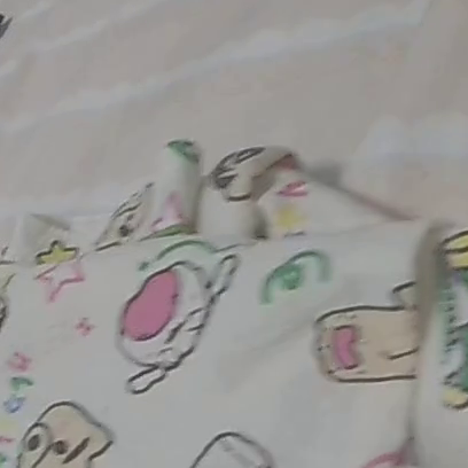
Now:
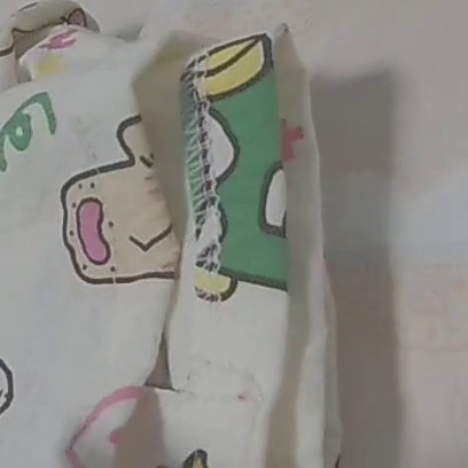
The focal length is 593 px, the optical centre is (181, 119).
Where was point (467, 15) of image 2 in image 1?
out of view
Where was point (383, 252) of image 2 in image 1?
out of view
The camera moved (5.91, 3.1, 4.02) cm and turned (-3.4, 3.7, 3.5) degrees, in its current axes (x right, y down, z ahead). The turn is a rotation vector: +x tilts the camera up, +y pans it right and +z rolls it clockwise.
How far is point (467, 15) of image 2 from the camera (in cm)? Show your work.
In image 1: out of view, so can't triangulate
Depth: about 11.5 cm
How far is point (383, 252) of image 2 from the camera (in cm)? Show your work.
In image 1: out of view, so can't triangulate
Depth: about 10.4 cm
